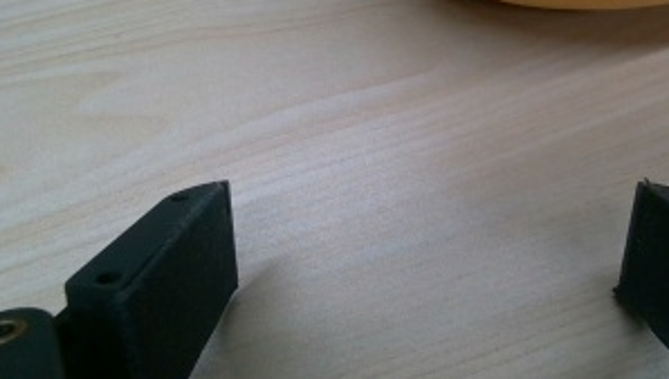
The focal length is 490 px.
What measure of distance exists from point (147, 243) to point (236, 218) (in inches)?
1.75

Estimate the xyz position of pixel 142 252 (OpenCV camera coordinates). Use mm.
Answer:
(-26, 9, 70)

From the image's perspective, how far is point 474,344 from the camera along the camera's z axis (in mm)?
95

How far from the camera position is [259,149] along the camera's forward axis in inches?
4.90

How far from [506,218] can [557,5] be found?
0.176ft

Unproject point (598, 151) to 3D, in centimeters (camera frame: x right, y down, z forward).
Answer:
(6.4, -0.9, 11.1)

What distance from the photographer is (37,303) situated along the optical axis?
11.3cm

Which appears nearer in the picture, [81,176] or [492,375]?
[492,375]

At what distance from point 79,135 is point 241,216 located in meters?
0.052

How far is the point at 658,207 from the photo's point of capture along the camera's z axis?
0.250ft

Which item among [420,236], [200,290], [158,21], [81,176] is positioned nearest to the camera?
[200,290]

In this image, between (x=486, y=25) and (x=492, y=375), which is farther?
(x=486, y=25)

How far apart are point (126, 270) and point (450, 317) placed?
6.2cm

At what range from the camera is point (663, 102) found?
0.115m

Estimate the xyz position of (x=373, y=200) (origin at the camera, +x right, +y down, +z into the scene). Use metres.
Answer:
(0.009, 0.003, 0.113)

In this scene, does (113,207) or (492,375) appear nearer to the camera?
(492,375)

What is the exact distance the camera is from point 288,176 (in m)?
0.120

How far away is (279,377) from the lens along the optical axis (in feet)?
0.322

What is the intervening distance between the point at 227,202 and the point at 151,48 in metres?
0.079

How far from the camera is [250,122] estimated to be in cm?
12.9

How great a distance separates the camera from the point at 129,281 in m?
0.064

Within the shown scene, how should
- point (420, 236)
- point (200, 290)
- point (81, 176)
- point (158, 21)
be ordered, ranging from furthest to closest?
point (158, 21), point (81, 176), point (420, 236), point (200, 290)

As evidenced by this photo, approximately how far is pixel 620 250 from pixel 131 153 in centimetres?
11.9
